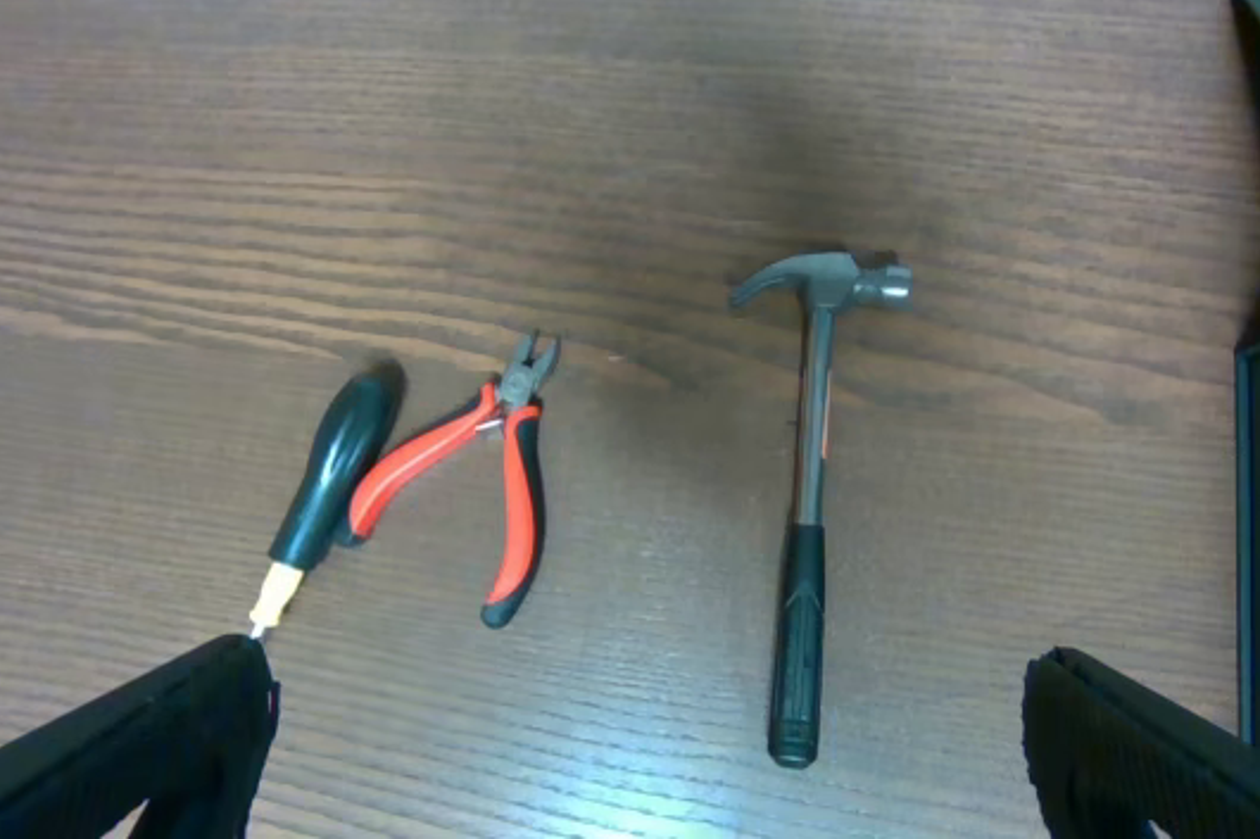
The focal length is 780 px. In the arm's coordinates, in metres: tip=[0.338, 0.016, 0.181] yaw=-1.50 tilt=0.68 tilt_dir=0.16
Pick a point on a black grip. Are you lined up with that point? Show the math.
Black grip: pixel (802, 593)
Spot straight below the gripper: (688, 621)
Gap right in the picture ~ 0.040 m
Gap up in the picture ~ 0.010 m
Picture right, in the arm's axes = (cos(yaw), sin(yaw)) = (cos(-1.50), sin(-1.50)) = (0.071, -0.997)
Picture up, in the arm's axes = (-sin(yaw), cos(yaw)) = (0.997, 0.071)
Move = gap right * picture right + gap up * picture up = 0.040 * (0.071, -0.997) + 0.010 * (0.997, 0.071) = (0.013, -0.039) m
New position = tip + move = (0.338, 0.016) + (0.013, -0.039) = (0.351, -0.023) m
Length of the move = sqrt(0.013**2 + (-0.039)**2) = 0.041 m
Lined up (within 0.02 m)? 0.041 >= 0.02, so no
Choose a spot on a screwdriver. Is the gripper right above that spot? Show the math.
Screwdriver: pixel (353, 433)
Spot straight below the gripper: (688, 621)
Gap right in the picture ~ -0.124 m
Gap up in the picture ~ 0.067 m
Picture right, in the arm's axes = (cos(yaw), sin(yaw)) = (cos(-1.50), sin(-1.50)) = (0.071, -0.997)
Picture up, in the arm's axes = (-sin(yaw), cos(yaw)) = (0.997, 0.071)
Move = gap right * picture right + gap up * picture up = -0.124 * (0.071, -0.997) + 0.067 * (0.997, 0.071) = (0.058, 0.128) m
New position = tip + move = (0.338, 0.016) + (0.058, 0.128) = (0.396, 0.144) m
Length of the move = sqrt(0.058**2 + 0.128**2) = 0.141 m
Lined up (within 0.02 m)? 0.141 >= 0.02, so no
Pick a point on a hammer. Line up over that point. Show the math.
Hammer: pixel (833, 284)
Spot straight below the gripper: (688, 621)
Gap right in the picture ~ 0.055 m
Gap up in the picture ~ 0.123 m
Picture right, in the arm's axes = (cos(yaw), sin(yaw)) = (cos(-1.50), sin(-1.50)) = (0.071, -0.997)
Picture up, in the arm's axes = (-sin(yaw), cos(yaw)) = (0.997, 0.071)
Move = gap right * picture right + gap up * picture up = 0.055 * (0.071, -0.997) + 0.123 * (0.997, 0.071) = (0.127, -0.046) m
New position = tip + move = (0.338, 0.016) + (0.127, -0.046) = (0.465, -0.030) m
Length of the move = sqrt(0.127**2 + (-0.046)**2) = 0.135 m
Lined up to begin with (within 0.02 m)? 0.135 >= 0.02, so no
